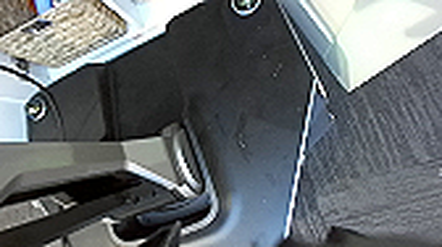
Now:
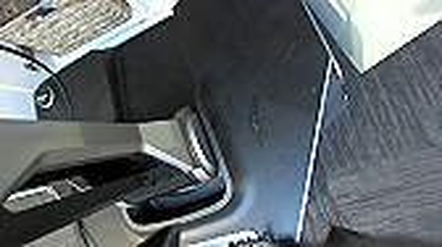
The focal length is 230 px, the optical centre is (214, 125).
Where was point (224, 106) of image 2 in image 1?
[212, 122]
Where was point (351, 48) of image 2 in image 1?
[337, 67]
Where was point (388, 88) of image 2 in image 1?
[374, 106]
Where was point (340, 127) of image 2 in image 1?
[329, 144]
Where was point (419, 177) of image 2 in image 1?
[407, 195]
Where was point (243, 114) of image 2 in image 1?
[230, 131]
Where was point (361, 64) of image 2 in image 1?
[348, 83]
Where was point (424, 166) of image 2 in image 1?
[411, 185]
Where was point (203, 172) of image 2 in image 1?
[190, 190]
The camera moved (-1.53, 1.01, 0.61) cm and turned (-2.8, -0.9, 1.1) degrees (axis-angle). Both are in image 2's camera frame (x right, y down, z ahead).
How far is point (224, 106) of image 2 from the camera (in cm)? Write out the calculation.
Same point in image 1: (212, 122)
Lens distortion: small
With the camera's turn undone = (212, 122) rotated by (2.8, 0.9, -1.1) degrees = (215, 111)
Shift in x = 215 - 224 = -9 px, too small to triangulate
Depth by eye ~ 41.3 cm
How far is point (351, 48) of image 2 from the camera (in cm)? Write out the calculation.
Same point in image 1: (337, 67)
Lens distortion: small
With the camera's turn undone = (337, 67) rotated by (2.8, 0.9, -1.1) degrees = (342, 52)
Shift in x = 342 - 351 = -9 px, too small to triangulate
Depth by eye ~ 51.9 cm
